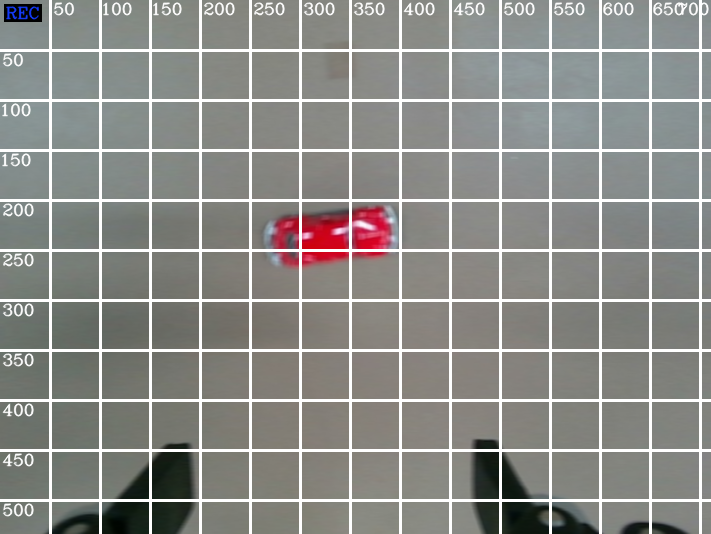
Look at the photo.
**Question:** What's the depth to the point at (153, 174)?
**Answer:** Maybe 16.8 inches.

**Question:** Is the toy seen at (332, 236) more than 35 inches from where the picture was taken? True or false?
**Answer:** false

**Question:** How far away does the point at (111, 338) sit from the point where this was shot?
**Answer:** The camera is 18.2 inches from the point at (111, 338).

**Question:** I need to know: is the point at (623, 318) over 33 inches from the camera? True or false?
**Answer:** false

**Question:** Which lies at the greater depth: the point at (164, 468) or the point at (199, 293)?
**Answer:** The point at (199, 293).

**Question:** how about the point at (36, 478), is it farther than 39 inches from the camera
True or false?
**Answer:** false

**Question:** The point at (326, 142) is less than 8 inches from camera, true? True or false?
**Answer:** false

